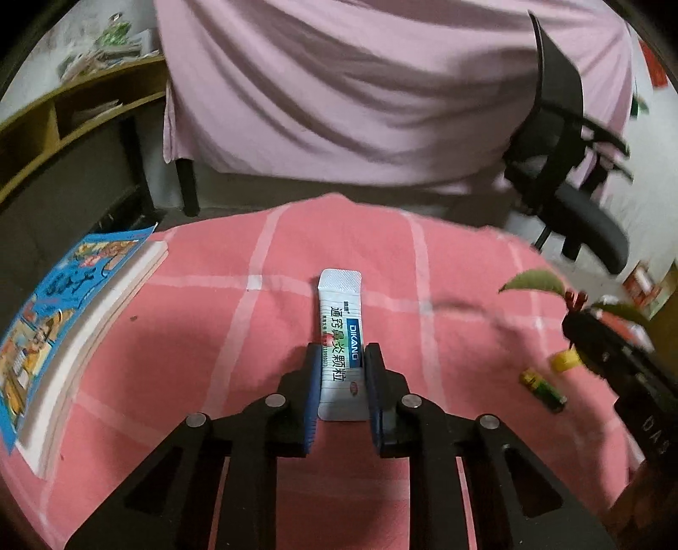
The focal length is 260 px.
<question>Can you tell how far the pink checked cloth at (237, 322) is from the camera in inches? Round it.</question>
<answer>The pink checked cloth at (237, 322) has a depth from the camera of 5 inches.</answer>
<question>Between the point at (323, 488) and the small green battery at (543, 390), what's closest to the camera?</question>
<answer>When the point at (323, 488) and the small green battery at (543, 390) are compared by distance to the camera, the closer is the point at (323, 488).</answer>
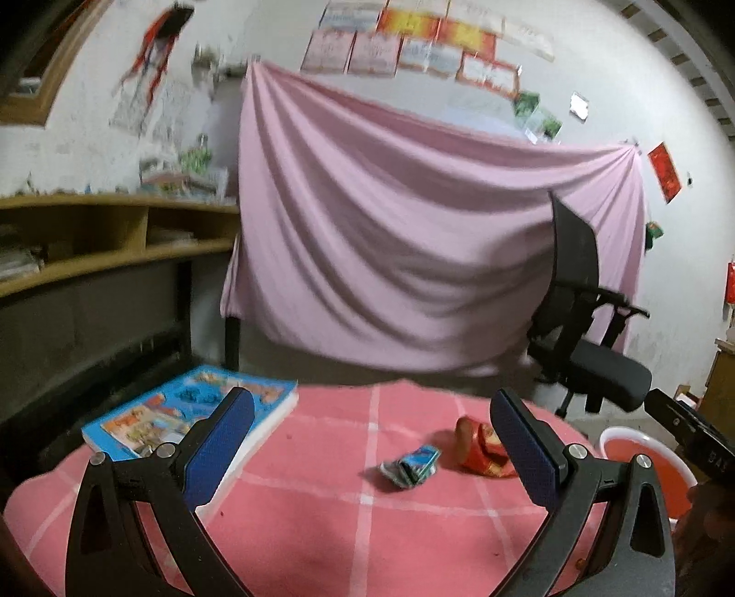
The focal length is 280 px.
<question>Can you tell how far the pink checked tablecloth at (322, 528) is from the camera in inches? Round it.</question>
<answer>The pink checked tablecloth at (322, 528) has a depth from the camera of 6 inches.</answer>
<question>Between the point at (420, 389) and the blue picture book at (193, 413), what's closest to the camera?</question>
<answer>When the point at (420, 389) and the blue picture book at (193, 413) are compared by distance to the camera, the closer is the blue picture book at (193, 413).</answer>
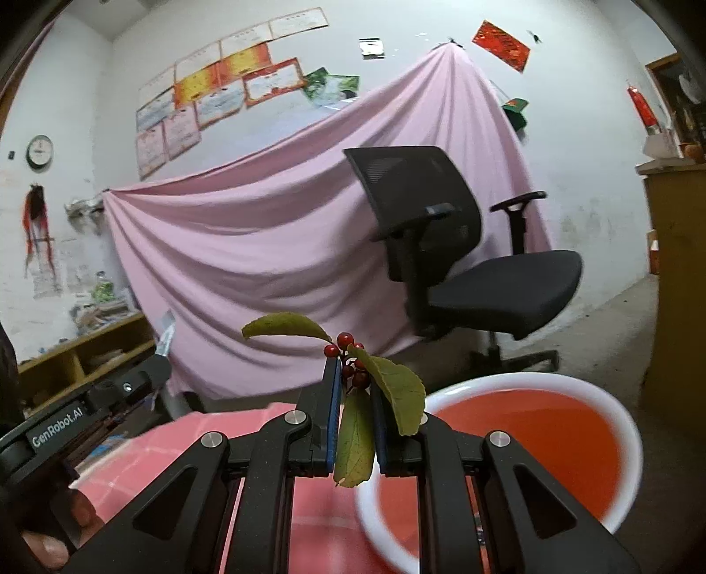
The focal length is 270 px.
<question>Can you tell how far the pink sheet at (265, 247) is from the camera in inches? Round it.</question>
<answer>The pink sheet at (265, 247) has a depth from the camera of 39 inches.</answer>
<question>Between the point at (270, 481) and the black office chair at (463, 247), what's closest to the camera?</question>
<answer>When the point at (270, 481) and the black office chair at (463, 247) are compared by distance to the camera, the closer is the point at (270, 481).</answer>
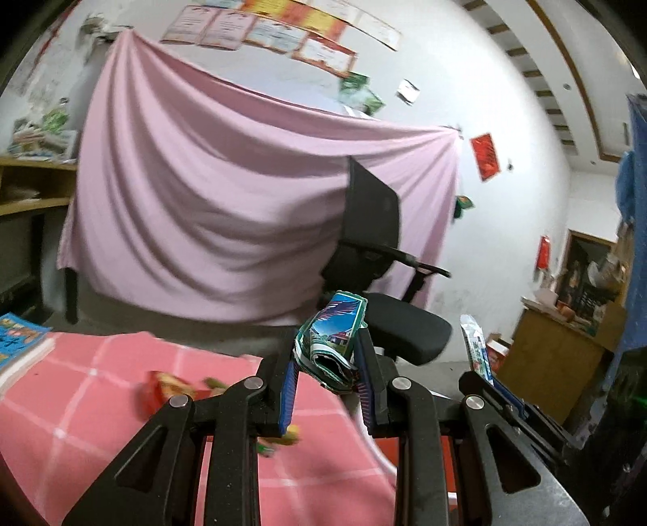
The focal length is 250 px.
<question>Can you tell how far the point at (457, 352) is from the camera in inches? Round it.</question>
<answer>The point at (457, 352) has a depth from the camera of 72 inches.</answer>
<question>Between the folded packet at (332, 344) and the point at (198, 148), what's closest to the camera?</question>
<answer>When the folded packet at (332, 344) and the point at (198, 148) are compared by distance to the camera, the closer is the folded packet at (332, 344).</answer>
